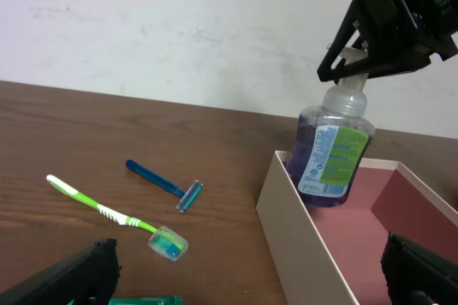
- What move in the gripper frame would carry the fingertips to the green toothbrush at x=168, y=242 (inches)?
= 3.2 to the left / 5.5 down / 5.8 forward
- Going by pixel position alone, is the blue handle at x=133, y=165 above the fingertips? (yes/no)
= Yes.
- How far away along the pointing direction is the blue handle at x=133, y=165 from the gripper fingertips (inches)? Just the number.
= 10.4
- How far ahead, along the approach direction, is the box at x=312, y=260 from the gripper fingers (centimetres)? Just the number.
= 10.1
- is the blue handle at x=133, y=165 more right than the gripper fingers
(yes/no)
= No.
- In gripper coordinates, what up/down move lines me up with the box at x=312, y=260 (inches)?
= 4.5 down
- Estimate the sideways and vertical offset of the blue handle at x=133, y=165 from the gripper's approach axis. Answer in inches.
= 6.0 to the left / 4.4 down
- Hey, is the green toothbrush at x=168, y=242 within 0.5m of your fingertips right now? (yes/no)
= Yes.
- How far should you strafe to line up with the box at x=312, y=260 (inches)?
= 2.3 to the right
